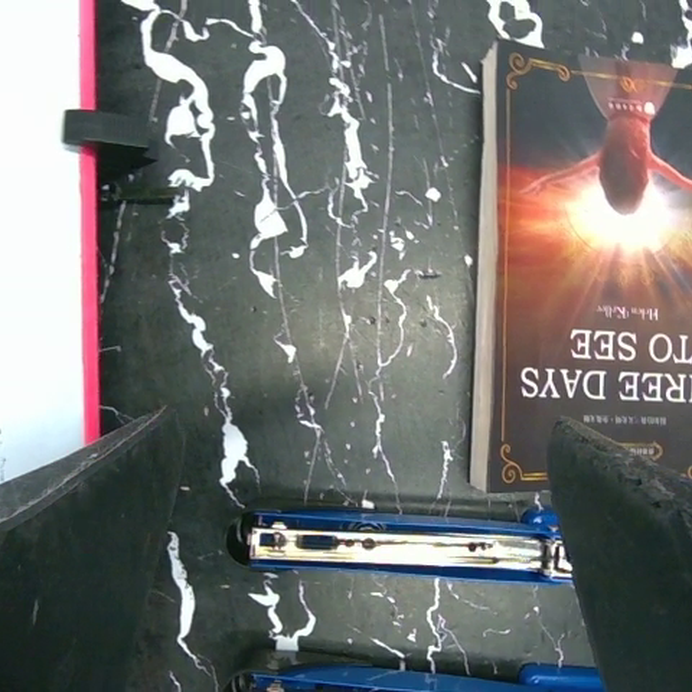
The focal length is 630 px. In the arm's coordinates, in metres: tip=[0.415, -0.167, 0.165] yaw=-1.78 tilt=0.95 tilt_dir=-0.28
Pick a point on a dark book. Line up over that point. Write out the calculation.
Dark book: pixel (620, 216)
Going straight down, the gripper lands at: (331, 410)
Error right in the image ≈ 0.138 m
Error up in the image ≈ 0.093 m
Image right, in the arm's axes = (cos(yaw), sin(yaw)) = (cos(-1.78), sin(-1.78)) = (-0.208, -0.978)
Image up, in the arm's axes = (-sin(yaw), cos(yaw)) = (0.978, -0.208)
Move = error right × image right + error up × image up = 0.138 × (-0.208, -0.978) + 0.093 × (0.978, -0.208) = (0.062, -0.154) m
New position = tip + move = (0.415, -0.167) + (0.062, -0.154) = (0.477, -0.321) m
Distance to move = √(0.062² + (-0.154)²) = 0.166 m
Lined up before the move (within 0.02 m)? 0.166 ≥ 0.02, so no
